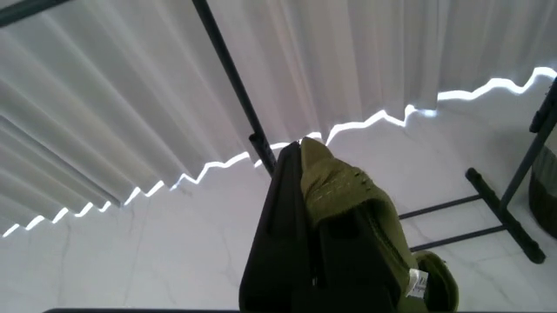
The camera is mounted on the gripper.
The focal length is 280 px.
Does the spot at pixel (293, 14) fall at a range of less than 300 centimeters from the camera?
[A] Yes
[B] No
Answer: A
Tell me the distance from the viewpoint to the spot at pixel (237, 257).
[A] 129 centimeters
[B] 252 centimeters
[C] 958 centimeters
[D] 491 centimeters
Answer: A
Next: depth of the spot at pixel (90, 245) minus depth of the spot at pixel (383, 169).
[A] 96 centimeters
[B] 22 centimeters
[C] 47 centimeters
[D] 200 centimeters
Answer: B
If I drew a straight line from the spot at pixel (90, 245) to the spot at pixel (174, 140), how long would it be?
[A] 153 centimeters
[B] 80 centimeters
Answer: B
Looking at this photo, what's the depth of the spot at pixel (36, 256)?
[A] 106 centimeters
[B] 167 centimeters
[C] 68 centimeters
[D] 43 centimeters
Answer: B
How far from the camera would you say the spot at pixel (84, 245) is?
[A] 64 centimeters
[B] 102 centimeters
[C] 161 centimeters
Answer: C
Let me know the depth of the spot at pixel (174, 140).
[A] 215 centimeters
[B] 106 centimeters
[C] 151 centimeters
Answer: C
